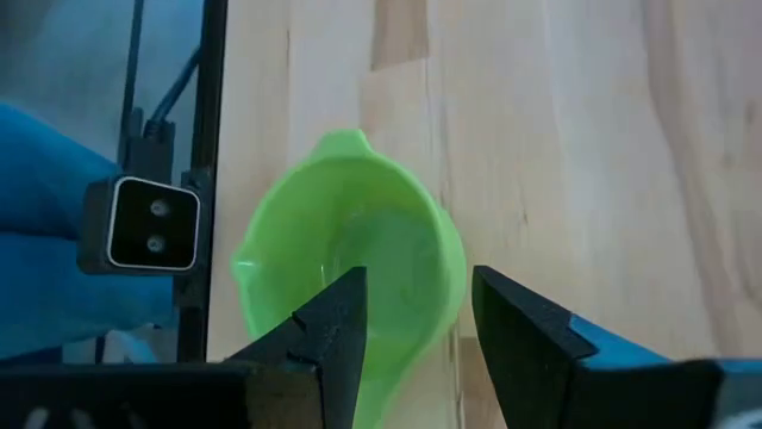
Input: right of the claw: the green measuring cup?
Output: No
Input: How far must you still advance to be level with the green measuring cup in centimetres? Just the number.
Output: 6.5
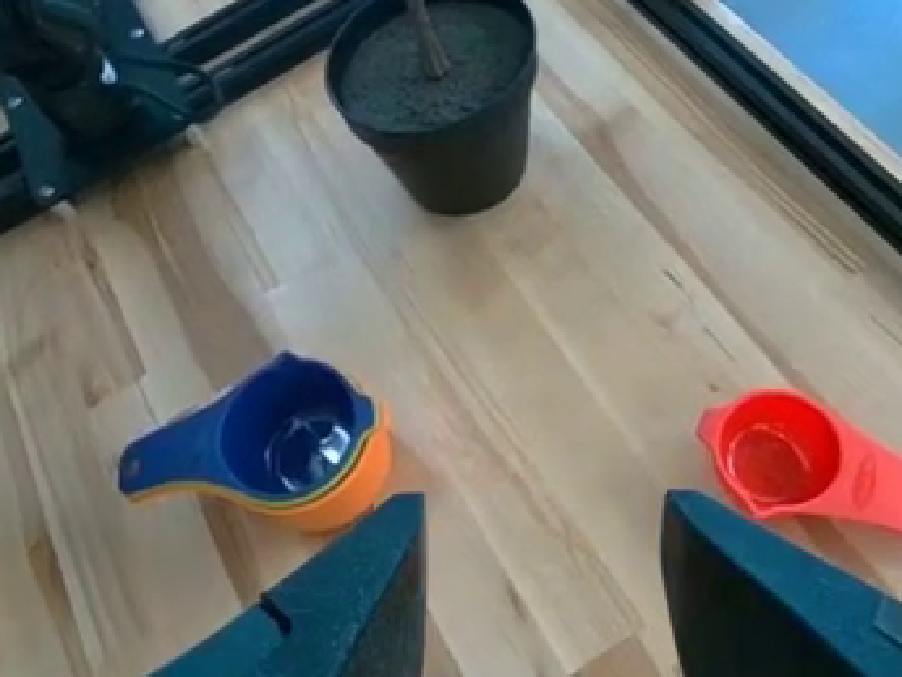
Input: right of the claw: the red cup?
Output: Yes
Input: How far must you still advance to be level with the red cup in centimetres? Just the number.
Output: 27.7
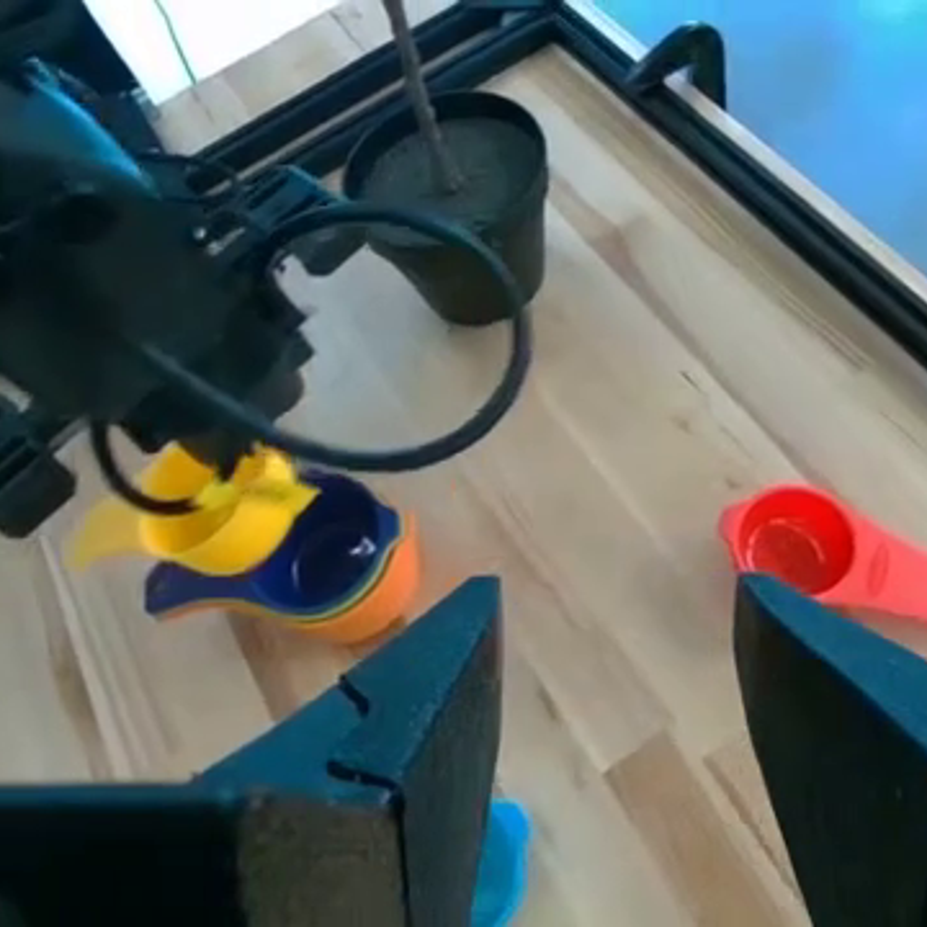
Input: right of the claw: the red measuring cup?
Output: Yes
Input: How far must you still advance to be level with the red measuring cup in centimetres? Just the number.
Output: 29.1
